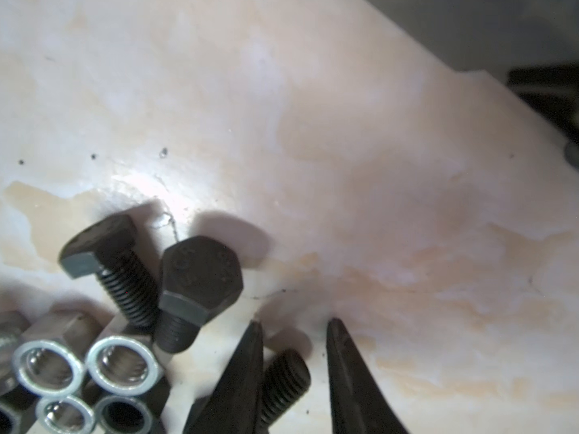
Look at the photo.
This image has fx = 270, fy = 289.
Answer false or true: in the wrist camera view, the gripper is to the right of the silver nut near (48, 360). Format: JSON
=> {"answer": "true"}
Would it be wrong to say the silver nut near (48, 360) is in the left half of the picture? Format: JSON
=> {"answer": "no"}
